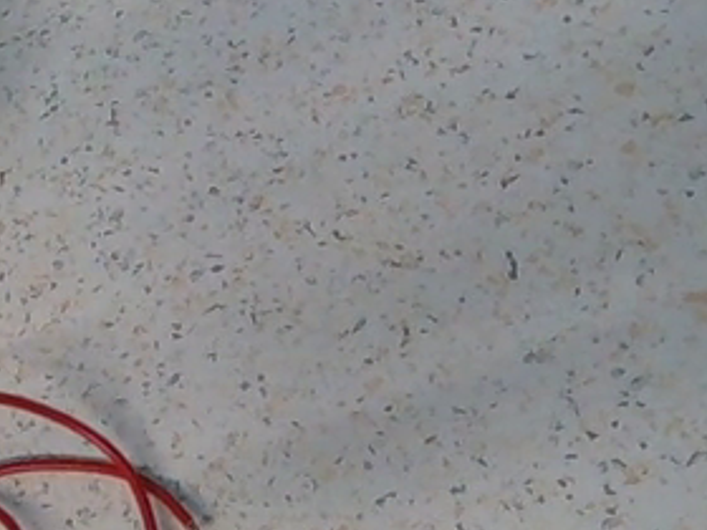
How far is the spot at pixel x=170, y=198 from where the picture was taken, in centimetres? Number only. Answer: 29.1
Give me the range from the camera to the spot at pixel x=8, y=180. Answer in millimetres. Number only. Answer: 304
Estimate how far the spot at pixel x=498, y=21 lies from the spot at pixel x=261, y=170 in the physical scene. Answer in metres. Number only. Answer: 0.078
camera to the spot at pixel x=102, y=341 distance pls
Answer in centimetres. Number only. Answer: 27.8
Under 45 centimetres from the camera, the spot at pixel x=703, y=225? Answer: yes
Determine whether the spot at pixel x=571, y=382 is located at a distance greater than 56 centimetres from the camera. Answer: no
